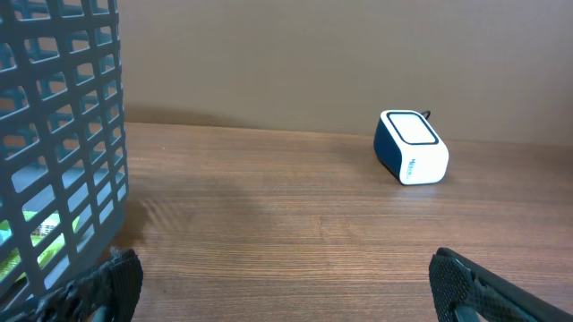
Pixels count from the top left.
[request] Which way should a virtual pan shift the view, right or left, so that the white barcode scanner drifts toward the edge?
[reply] left
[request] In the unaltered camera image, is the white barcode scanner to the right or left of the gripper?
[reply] right
